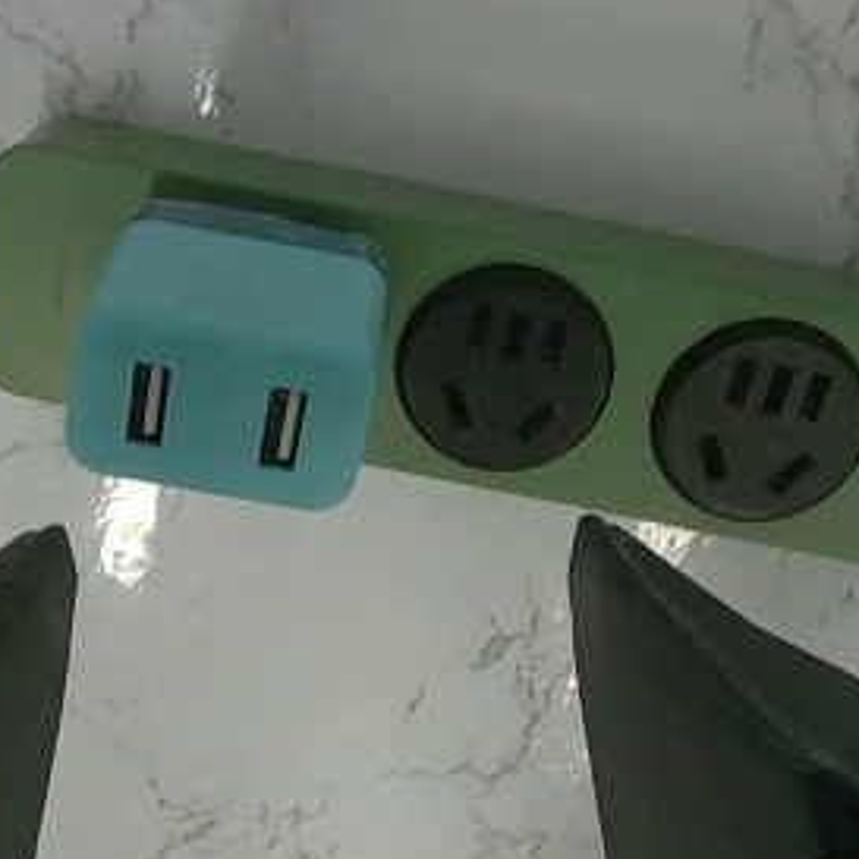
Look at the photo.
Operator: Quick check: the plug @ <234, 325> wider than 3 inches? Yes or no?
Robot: no
